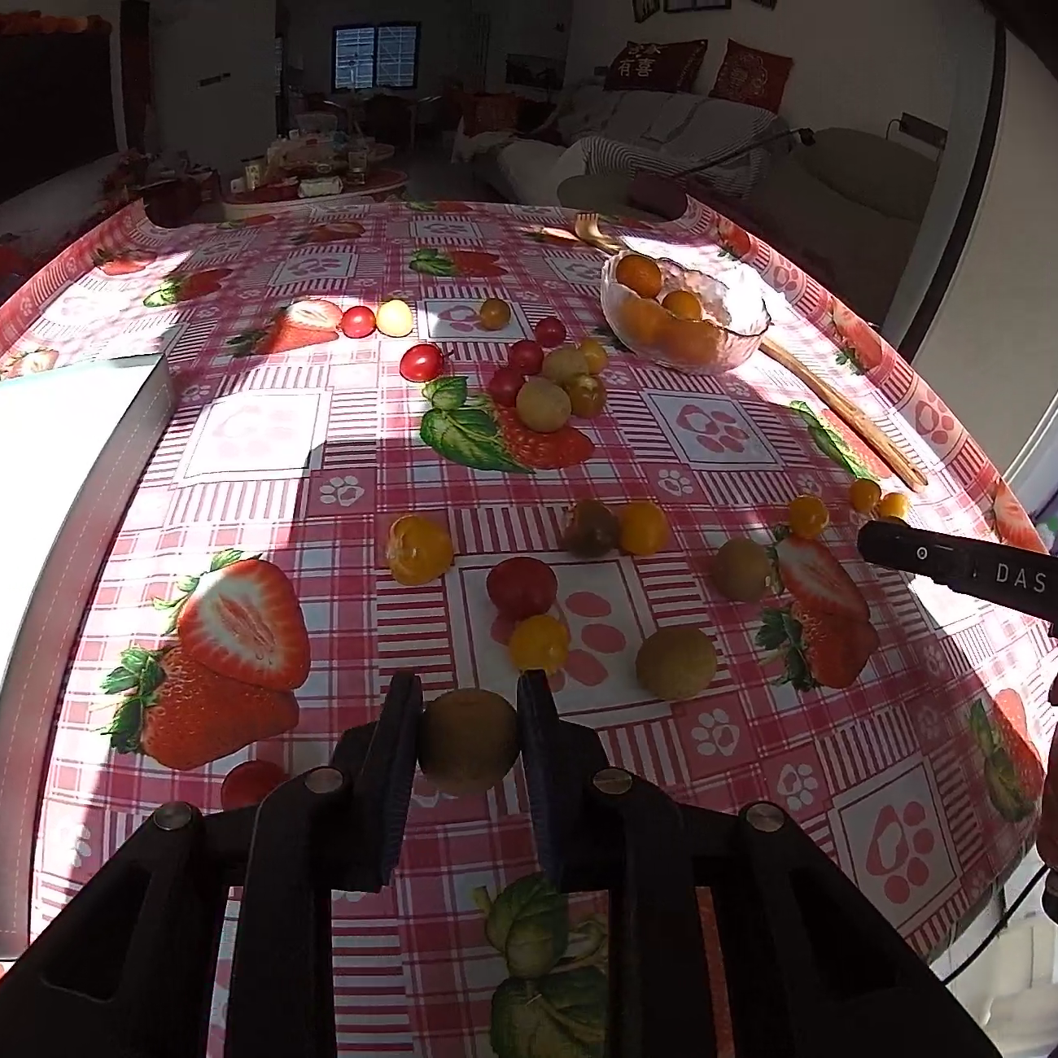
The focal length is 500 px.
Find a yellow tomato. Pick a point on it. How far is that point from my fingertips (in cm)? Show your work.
Where the fingertips would meet: pixel (469, 687), depth ~ 13.1 cm
Yellow tomato: pixel (537, 642), depth ~ 15.5 cm
Forward = object depth - fingertip depth = 15.5 - 13.1 = 2.4 cm
Right of the fingertips ~ 2.1 cm
Down from the fingertips ~ -0.8 cm
Distance = sqrt(forward**2 + right**2 + down**2) = sqrt(2.4**2 + 2.1**2 + (-0.8)**2) = 3.3 cm
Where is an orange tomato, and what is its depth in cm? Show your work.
Position in the image: (418, 549)
Edges: (409, 513), (427, 583)
Apparent span = sqrt((427 - 409)**2 + (583 - 513)**2) = 72 px
True span ~ 2.5 cm
Distance from the camera = focal length * true span / apparent span = 500 * 2.5 / 72 = 17.4 cm
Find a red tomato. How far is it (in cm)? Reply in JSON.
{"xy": [519, 587], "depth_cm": 16.4}
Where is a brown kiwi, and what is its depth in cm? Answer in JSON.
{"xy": [466, 739], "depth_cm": 10.1}
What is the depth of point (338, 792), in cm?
7.3
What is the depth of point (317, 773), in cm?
7.7
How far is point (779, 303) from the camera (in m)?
0.406
